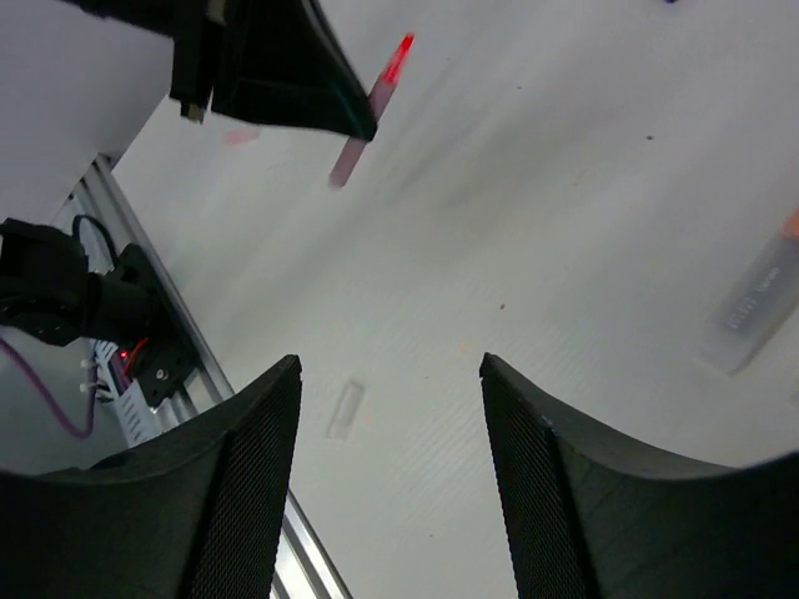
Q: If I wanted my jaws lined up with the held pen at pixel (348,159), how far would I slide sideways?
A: Left 27 mm.
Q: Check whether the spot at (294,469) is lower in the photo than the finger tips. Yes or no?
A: Yes.
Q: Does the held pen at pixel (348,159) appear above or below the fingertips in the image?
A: Above.
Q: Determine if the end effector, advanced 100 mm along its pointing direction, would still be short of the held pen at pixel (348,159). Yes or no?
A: Yes.
